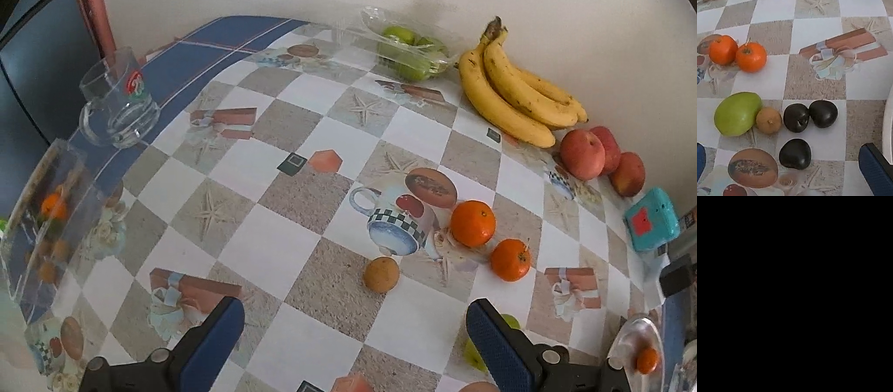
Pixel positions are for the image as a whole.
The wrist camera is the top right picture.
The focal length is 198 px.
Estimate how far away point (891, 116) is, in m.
0.142
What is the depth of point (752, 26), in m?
0.283
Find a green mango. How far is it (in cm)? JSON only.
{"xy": [738, 114], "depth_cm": 18.1}
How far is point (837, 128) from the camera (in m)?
0.182
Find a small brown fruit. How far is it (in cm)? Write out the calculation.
Pixel: (769, 120)
Opposite edges: (768, 106), (768, 134)
Apparent span = 134 - 106 = 28 px
Actual span ≈ 2.7 cm
Distance from the camera = focal length × actual span / apparent span = 198 × 2.7 / 28 = 19.1 cm
